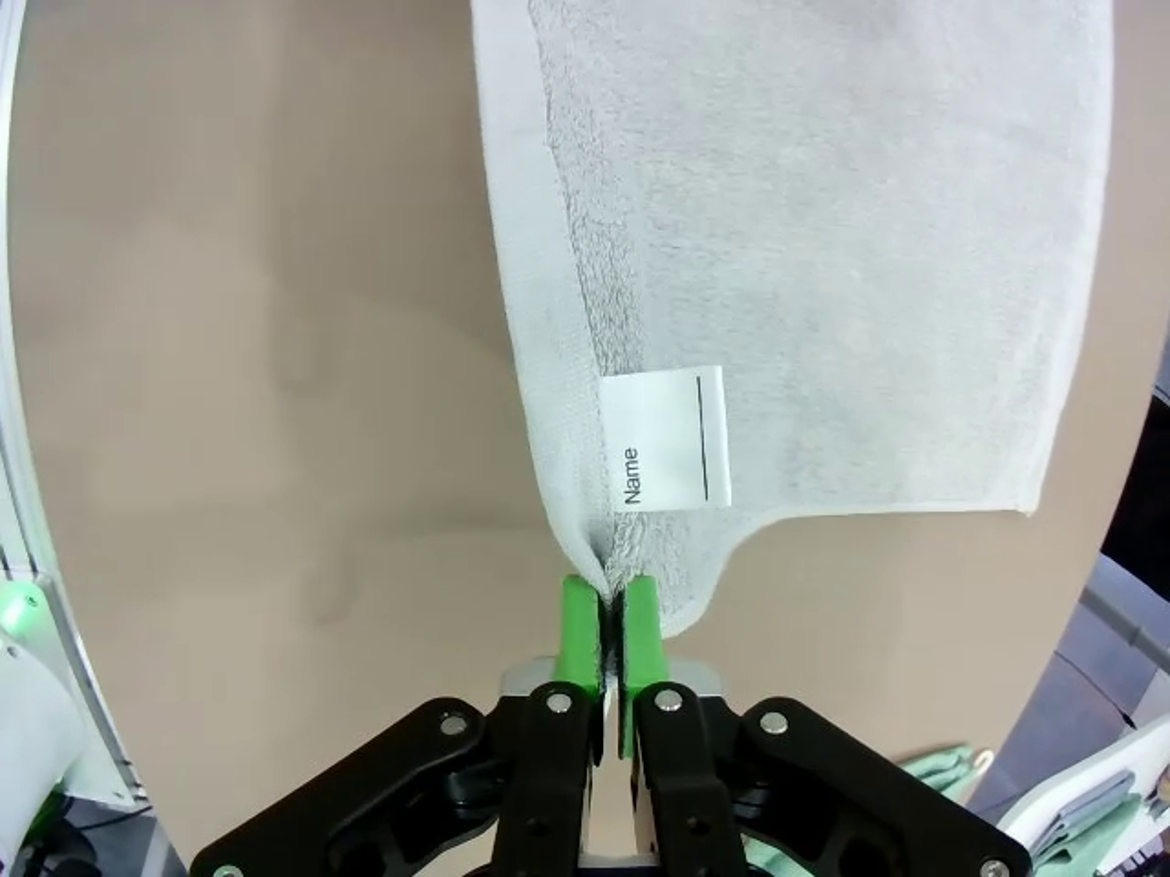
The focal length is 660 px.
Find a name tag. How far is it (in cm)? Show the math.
Location: (664, 435)
Edge pixels: (605, 447), (727, 435)
Apparent span = sqrt((727 - 605)^2 + (447 - 435)^2) = 123 px
Physical span ≈ 2.5 cm
Distance from the camera = focal length * physical span / apparent span = 660 * 2.5 / 123 = 13.4 cm
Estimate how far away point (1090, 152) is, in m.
0.240
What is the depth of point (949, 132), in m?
0.225
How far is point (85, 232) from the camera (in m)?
0.177
